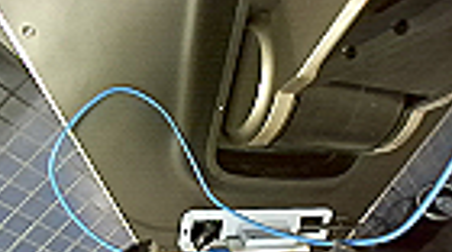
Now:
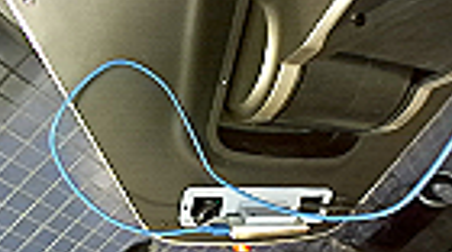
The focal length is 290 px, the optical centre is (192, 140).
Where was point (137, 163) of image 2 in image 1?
[135, 187]
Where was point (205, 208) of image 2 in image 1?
[205, 230]
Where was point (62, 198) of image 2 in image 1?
[61, 220]
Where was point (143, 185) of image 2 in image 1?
[142, 210]
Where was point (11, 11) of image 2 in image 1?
[11, 42]
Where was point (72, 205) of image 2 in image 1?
[70, 227]
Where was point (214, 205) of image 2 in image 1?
[214, 227]
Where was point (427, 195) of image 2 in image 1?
[429, 209]
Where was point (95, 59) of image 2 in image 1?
[92, 88]
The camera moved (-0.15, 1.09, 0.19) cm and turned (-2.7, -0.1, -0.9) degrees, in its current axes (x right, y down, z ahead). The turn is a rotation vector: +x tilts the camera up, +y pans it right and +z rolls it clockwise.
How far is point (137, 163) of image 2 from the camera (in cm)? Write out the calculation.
Same point in image 1: (135, 187)
Lens distortion: small
With the camera's turn undone = (135, 187) rotated by (2.7, 0.1, 0.9) degrees = (135, 172)
Parallax in y = 172 − 163 = 9 px, too small to triangulate
Estimated depth ≈ 31.6 cm
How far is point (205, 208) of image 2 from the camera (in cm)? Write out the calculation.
Same point in image 1: (205, 230)
Lens distortion: small
With the camera's turn undone = (205, 230) rotated by (2.7, 0.1, 0.9) degrees = (204, 215)
Parallax in y = 215 − 208 = 7 px, too small to triangulate
Estimated depth ≈ 35.6 cm
